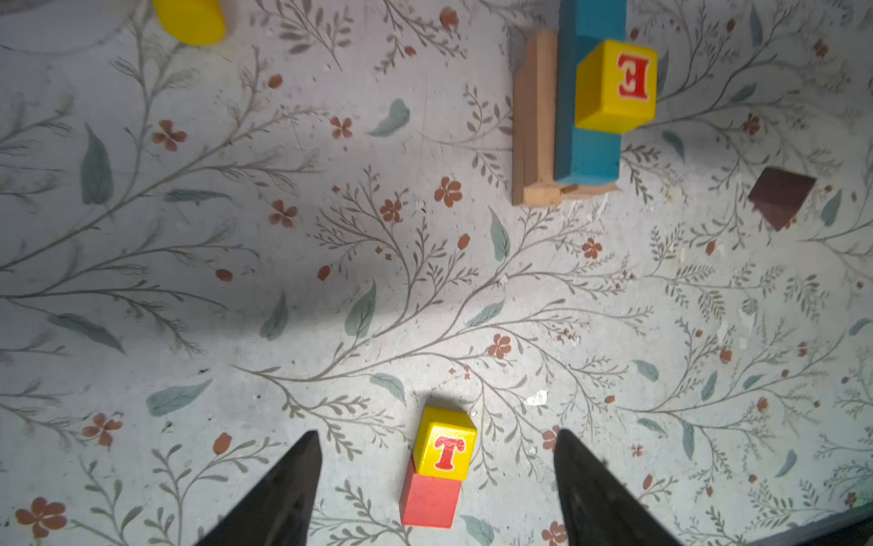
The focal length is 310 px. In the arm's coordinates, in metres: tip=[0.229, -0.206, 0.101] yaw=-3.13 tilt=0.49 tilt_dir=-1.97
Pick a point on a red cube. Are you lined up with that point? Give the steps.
Red cube: pixel (428, 497)
Spot straight below the gripper: (401, 360)
Offset right in the image ≈ 0.015 m
Offset up in the image ≈ -0.071 m
Image right, in the arm's axes = (cos(yaw), sin(yaw)) = (cos(-3.13), sin(-3.13)) = (-1.000, -0.012)
Image up, in the arm's axes = (-sin(yaw), cos(yaw)) = (0.012, -1.000)
Move = offset right × image right + offset up × image up = 0.015 × (-1.000, -0.012) + (-0.071) × (0.012, -1.000) = (-0.016, 0.071) m
Target = tip + move = (0.229, -0.206) + (-0.016, 0.071) = (0.213, -0.135) m
Length of the move = √((-0.016)² + 0.071²) = 0.073 m
Lined up (within 0.02 m)? 0.073 ≥ 0.02, so no
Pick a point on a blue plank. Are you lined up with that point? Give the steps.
Blue plank: pixel (592, 19)
Spot straight below the gripper: (401, 360)
Offset right in the image ≈ 0.090 m
Offset up in the image ≈ 0.167 m
Image right, in the arm's axes = (cos(yaw), sin(yaw)) = (cos(-3.13), sin(-3.13)) = (-1.000, -0.012)
Image up, in the arm's axes = (-sin(yaw), cos(yaw)) = (0.012, -1.000)
Move = offset right × image right + offset up × image up = 0.090 × (-1.000, -0.012) + 0.167 × (0.012, -1.000) = (-0.088, -0.168) m
Target = tip + move = (0.229, -0.206) + (-0.088, -0.168) = (0.141, -0.374) m
Length of the move = √((-0.088)² + (-0.168)²) = 0.190 m
Lined up (within 0.02 m)? 0.190 ≥ 0.02, so no
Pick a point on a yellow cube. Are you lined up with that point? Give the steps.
Yellow cube: pixel (616, 74)
Spot straight below the gripper: (401, 360)
Offset right in the image ≈ 0.087 m
Offset up in the image ≈ 0.131 m
Image right, in the arm's axes = (cos(yaw), sin(yaw)) = (cos(-3.13), sin(-3.13)) = (-1.000, -0.012)
Image up, in the arm's axes = (-sin(yaw), cos(yaw)) = (0.012, -1.000)
Move = offset right × image right + offset up × image up = 0.087 × (-1.000, -0.012) + 0.131 × (0.012, -1.000) = (-0.085, -0.132) m
Target = tip + move = (0.229, -0.206) + (-0.085, -0.132) = (0.144, -0.338) m
Length of the move = √((-0.085)² + (-0.132)²) = 0.157 m
Lined up (within 0.02 m)? 0.157 ≥ 0.02, so no
